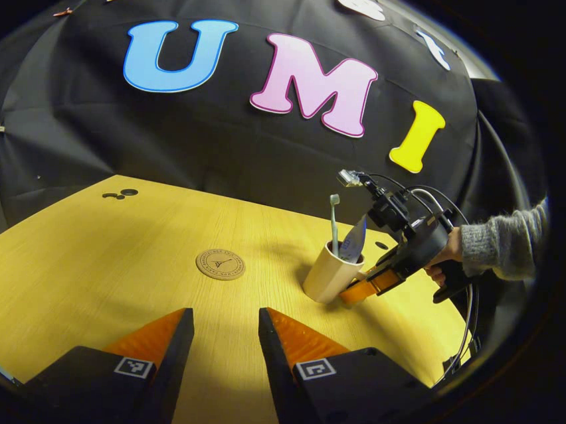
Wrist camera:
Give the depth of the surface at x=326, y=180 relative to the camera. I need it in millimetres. ~687 mm.
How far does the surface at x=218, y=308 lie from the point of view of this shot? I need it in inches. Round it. ~10 in.
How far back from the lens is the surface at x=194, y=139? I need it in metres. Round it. ~0.55 m.
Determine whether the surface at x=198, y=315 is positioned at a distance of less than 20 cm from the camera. No.
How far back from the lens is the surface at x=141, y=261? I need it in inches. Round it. ~11 in.
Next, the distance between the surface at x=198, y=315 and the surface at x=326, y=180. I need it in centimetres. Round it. ~58 cm.
